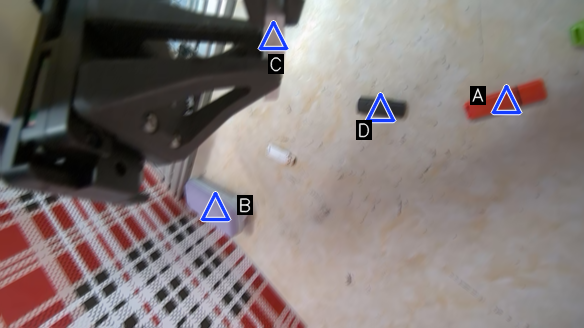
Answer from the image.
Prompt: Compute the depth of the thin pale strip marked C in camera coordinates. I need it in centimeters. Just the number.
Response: 9.7

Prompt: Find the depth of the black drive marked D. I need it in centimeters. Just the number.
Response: 28.5

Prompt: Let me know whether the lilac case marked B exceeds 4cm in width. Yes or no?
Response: Yes.

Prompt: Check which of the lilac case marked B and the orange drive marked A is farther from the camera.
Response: lilac case

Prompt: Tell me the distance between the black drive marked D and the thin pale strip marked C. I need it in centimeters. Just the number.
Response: 22.7

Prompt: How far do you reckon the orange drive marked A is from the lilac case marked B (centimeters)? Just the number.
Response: 47.1

